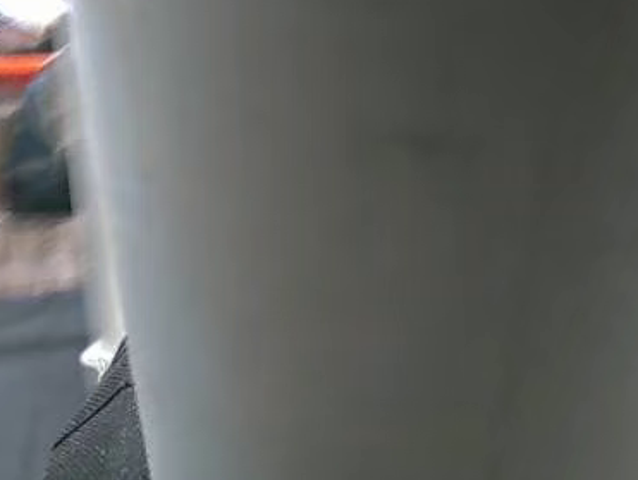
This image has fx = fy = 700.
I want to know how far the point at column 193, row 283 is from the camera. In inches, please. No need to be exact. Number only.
2
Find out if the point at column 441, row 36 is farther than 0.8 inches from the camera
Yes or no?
Yes
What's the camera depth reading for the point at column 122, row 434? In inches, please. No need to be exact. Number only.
3
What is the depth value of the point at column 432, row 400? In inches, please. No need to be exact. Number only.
2
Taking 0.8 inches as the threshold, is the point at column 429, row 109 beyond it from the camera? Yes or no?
Yes
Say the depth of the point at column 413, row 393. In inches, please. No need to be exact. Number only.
2
